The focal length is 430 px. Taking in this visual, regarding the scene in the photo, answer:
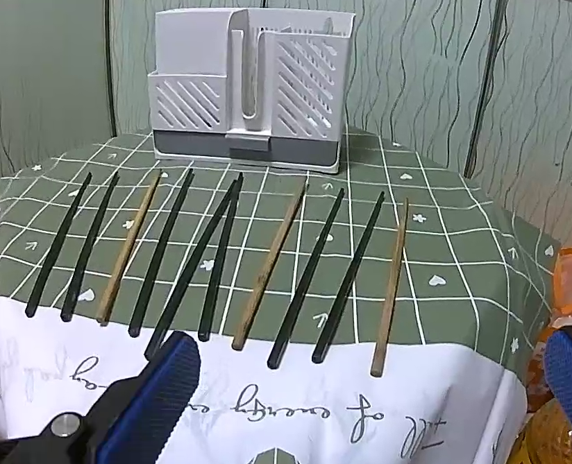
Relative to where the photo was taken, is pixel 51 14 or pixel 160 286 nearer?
pixel 160 286

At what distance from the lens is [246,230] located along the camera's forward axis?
40.2 centimetres

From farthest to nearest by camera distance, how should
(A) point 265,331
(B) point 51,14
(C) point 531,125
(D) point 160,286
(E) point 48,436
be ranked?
(B) point 51,14 > (C) point 531,125 > (D) point 160,286 > (A) point 265,331 > (E) point 48,436

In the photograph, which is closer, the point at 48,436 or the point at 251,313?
the point at 48,436

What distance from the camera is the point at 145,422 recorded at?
83mm

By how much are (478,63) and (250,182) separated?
48.9 centimetres

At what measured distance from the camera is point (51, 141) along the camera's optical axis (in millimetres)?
902

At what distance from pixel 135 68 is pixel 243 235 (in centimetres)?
77.9

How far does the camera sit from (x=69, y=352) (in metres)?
0.271

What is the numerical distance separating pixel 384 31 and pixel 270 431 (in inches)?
27.84

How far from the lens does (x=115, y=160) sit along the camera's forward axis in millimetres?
529

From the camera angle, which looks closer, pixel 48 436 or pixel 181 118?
pixel 48 436

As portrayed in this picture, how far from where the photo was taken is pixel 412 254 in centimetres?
37.7

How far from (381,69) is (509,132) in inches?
10.58

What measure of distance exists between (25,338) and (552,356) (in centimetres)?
33.4

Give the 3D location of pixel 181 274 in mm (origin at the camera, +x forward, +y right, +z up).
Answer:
(350, -88, -35)

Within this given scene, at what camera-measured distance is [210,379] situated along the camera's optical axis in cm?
26.5

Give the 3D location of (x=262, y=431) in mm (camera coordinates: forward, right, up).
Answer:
(227, -18, -114)

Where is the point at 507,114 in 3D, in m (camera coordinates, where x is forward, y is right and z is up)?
(0.679, 0.396, 0.216)

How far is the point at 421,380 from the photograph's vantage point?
260mm

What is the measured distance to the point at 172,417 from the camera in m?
0.096

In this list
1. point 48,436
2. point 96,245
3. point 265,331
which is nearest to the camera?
point 48,436

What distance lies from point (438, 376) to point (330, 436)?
8.9 centimetres
